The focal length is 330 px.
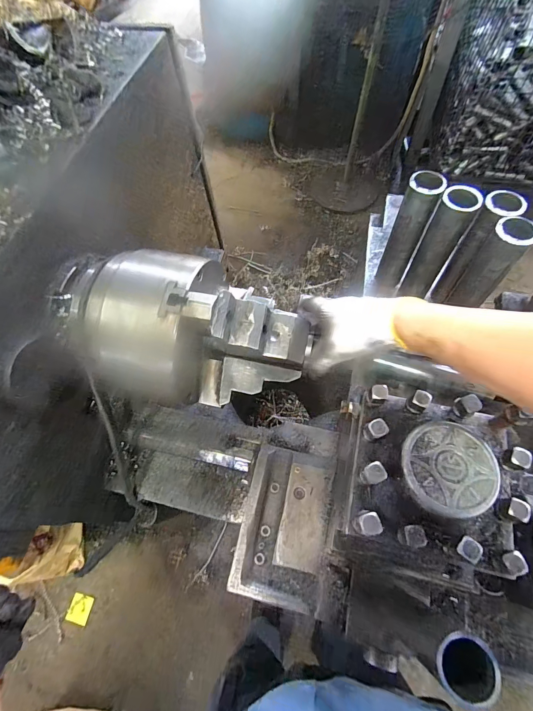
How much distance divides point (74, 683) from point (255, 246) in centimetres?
193.6

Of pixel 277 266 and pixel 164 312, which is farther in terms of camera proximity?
pixel 277 266

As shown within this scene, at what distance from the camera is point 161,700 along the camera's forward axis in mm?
1046

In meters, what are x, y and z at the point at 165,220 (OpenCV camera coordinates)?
(-0.205, -0.275, 0.677)

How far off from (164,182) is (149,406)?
1.410 ft

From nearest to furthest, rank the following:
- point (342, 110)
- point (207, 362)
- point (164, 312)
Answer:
point (164, 312), point (207, 362), point (342, 110)

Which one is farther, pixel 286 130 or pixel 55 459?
pixel 286 130

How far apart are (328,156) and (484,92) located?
2.905 feet

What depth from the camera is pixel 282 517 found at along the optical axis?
0.485 meters

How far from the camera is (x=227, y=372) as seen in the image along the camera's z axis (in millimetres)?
456

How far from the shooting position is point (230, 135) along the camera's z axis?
206.0 cm

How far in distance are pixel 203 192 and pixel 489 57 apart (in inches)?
58.40

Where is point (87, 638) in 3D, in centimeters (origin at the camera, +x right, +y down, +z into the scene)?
(-61.2, 96.8, 114.1)

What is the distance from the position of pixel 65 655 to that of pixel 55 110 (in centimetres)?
154.4

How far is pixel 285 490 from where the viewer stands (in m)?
0.507

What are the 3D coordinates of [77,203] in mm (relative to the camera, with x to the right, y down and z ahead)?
(-252, -203, 444)

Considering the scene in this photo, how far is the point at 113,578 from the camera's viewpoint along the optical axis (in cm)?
121.0

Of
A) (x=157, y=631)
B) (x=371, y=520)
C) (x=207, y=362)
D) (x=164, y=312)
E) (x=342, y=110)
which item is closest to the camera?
(x=371, y=520)

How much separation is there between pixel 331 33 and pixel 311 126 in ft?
1.366

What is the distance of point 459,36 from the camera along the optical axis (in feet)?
4.794

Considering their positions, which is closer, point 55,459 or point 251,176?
point 55,459

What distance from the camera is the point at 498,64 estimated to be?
134.4 centimetres

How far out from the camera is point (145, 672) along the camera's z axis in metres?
1.091
